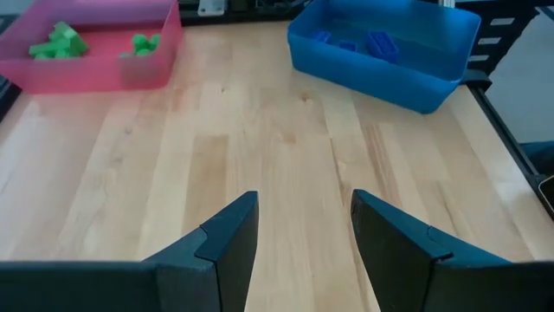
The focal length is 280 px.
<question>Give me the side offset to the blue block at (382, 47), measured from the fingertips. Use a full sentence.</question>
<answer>The TCP must translate sideways to align with the blue block at (382, 47), by 16.0 centimetres to the right.</answer>
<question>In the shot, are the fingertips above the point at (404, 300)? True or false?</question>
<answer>True.</answer>
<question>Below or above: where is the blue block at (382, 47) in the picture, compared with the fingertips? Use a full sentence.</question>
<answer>The blue block at (382, 47) appears above the fingertips in the picture.</answer>
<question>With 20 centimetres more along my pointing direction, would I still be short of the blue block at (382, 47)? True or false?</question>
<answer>true</answer>
